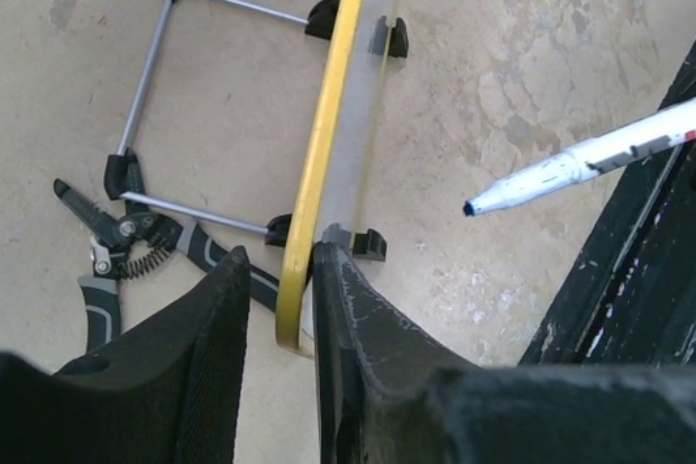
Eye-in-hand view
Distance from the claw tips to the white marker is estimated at 11.1 centimetres.
